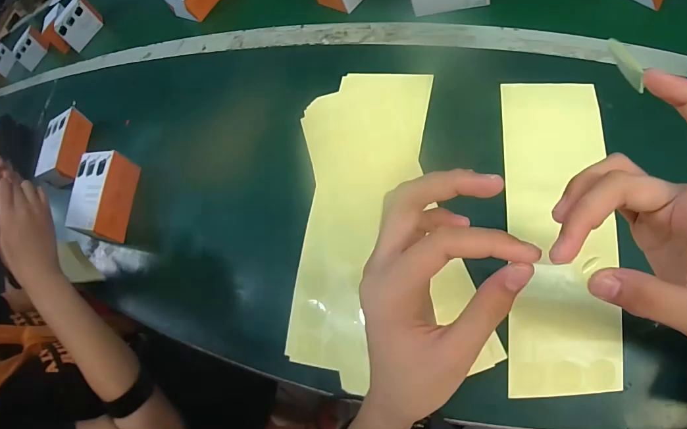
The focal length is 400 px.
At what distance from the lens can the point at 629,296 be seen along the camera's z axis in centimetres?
13.3

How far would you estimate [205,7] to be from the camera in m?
0.609

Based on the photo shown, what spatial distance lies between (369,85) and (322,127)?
7.2 centimetres

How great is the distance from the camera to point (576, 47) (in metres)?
0.376

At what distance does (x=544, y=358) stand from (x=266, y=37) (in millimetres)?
526

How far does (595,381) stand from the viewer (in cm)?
27.9

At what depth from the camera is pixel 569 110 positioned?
14.07 inches

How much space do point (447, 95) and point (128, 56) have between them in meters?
0.638

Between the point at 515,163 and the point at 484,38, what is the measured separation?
0.549 feet

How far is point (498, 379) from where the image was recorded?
0.316 meters

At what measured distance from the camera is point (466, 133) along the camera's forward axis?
39.4cm

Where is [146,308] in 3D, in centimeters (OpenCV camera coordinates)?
(-26.7, 11.9, 47.4)

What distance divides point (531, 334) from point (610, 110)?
249mm

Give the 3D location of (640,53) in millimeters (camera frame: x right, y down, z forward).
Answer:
(326, -189, 340)

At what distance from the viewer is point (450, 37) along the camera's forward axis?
43.6 centimetres

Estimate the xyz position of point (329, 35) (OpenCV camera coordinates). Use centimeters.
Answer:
(-3.0, -23.1, 49.5)

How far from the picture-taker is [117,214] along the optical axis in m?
0.502
